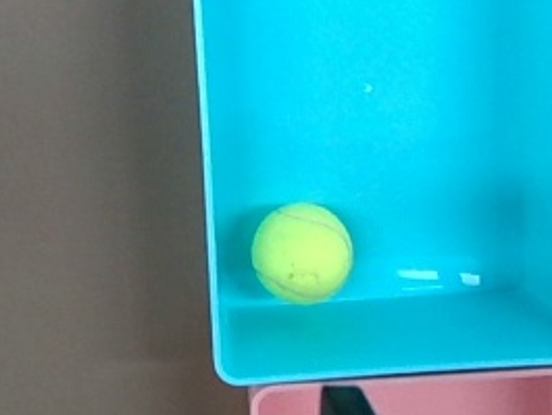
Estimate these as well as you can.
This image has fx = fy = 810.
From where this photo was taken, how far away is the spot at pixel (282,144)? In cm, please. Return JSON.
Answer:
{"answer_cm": 57.1}
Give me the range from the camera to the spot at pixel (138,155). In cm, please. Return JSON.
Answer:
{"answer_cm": 55.7}
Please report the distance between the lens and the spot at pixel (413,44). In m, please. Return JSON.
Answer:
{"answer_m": 0.570}
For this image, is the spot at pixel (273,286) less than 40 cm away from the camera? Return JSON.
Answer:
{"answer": false}
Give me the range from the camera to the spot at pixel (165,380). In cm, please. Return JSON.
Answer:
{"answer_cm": 59.6}
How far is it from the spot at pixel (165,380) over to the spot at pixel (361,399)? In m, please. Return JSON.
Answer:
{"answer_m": 0.466}
